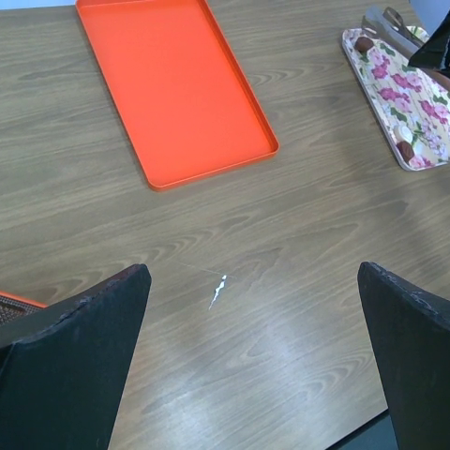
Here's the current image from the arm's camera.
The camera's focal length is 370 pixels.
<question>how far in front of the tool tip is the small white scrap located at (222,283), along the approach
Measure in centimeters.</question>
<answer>Approx. 16.4 cm.</answer>
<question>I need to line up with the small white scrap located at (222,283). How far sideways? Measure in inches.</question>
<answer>Left: 1.6 in.</answer>
